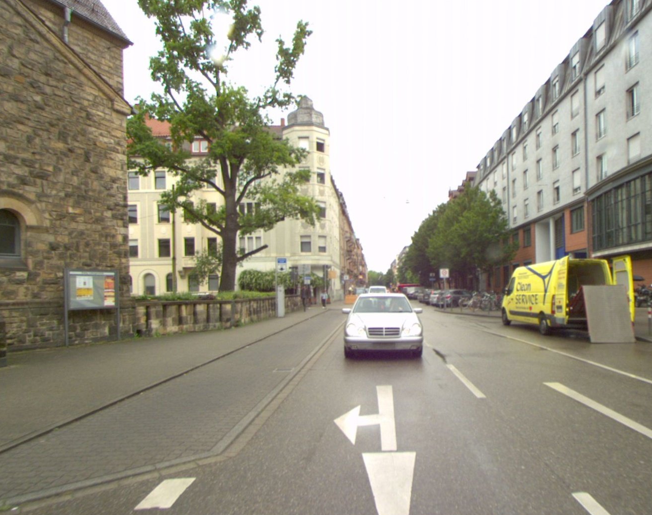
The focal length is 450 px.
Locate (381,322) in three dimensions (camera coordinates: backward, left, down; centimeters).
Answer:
(-1039, -135, 153)

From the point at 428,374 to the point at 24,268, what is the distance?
9.95m

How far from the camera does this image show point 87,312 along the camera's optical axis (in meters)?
12.7

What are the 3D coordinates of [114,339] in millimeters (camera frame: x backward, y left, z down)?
(-13531, 5808, 2358)

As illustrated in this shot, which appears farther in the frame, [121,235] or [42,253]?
[121,235]

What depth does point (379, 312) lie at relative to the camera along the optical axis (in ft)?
42.0

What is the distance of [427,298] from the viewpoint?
42711mm

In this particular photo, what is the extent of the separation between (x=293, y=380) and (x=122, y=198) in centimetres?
877

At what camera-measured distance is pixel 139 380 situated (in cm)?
859

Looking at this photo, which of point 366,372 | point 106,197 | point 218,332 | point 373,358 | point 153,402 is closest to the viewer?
point 153,402

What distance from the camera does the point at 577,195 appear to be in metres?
30.7

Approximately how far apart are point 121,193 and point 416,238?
5595 centimetres

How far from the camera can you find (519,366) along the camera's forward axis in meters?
8.80

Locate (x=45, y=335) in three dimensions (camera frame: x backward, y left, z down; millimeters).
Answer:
(-12018, 6732, 1965)

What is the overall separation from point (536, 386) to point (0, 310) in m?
11.7

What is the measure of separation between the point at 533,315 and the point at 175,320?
12053 millimetres

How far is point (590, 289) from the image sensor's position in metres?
12.1

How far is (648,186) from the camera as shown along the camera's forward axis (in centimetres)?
2267

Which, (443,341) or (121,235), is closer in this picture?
(443,341)

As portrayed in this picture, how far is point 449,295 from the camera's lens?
34.0 m

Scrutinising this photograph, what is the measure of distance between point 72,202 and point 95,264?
171 centimetres

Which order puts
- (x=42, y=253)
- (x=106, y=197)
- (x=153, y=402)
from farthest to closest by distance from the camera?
(x=106, y=197)
(x=42, y=253)
(x=153, y=402)
